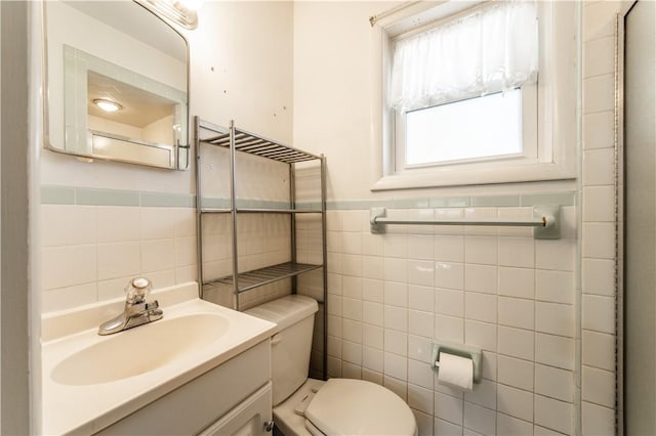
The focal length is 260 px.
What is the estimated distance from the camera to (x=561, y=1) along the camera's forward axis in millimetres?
905

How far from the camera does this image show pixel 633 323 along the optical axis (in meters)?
0.75

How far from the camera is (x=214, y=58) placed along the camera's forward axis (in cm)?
112

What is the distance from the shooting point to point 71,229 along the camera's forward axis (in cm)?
74

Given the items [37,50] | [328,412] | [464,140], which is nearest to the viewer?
[37,50]

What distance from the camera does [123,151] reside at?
83cm

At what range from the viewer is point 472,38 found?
1.12 meters

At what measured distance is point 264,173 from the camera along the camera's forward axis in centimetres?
135

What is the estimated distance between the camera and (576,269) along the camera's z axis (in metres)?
0.89

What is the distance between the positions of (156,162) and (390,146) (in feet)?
3.29

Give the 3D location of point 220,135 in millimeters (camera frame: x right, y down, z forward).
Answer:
(-422, -325, 1030)

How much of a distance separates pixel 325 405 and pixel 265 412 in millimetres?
325

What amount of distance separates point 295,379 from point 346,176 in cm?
99

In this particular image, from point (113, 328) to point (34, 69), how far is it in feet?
2.62

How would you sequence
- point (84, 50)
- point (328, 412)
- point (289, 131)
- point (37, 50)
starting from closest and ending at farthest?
point (37, 50) < point (84, 50) < point (328, 412) < point (289, 131)

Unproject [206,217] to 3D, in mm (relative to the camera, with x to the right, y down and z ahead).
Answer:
(-500, -2, 1076)

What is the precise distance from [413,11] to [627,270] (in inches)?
49.3

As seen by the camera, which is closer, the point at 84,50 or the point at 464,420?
the point at 84,50

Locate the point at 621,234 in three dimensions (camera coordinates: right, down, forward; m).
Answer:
(0.88, 0.05, 0.79)

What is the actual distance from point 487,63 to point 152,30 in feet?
4.19

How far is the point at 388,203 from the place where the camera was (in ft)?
4.05

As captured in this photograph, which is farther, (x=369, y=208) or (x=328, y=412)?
(x=369, y=208)
